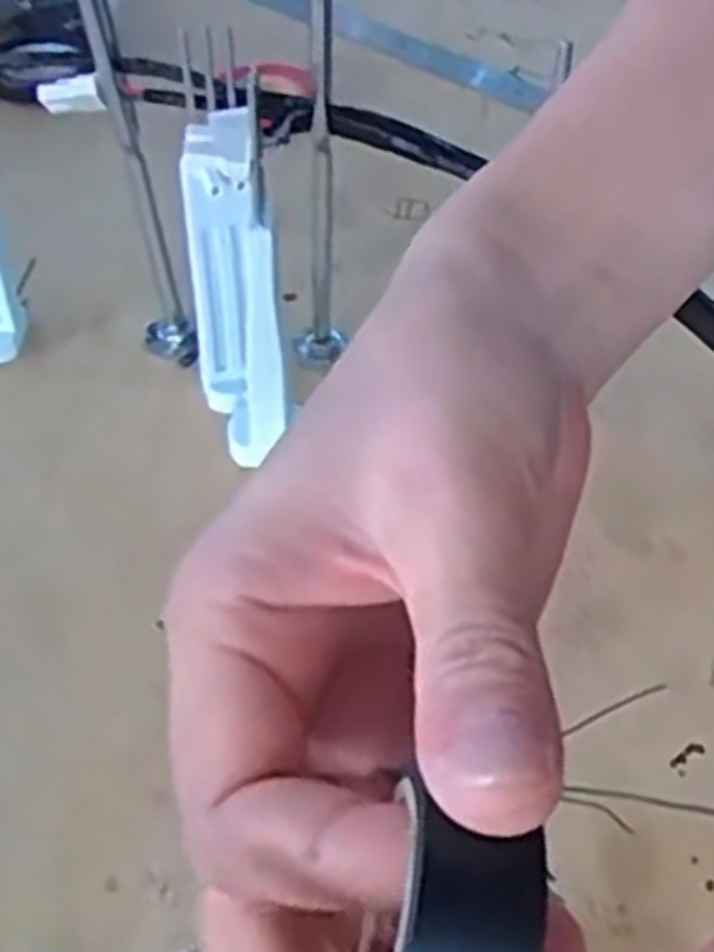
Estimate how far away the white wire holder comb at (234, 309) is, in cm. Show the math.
Edges: (215, 109), (252, 469)
Real span ≈ 11.9 cm
Span in pixels = √((252 − 215)² + (469 − 109)²) = 362 px
Focal length ≈ 1120 px
Distance = focal length × real span / span in pixels = 1120 × 11.9 / 362 = 36.8 cm
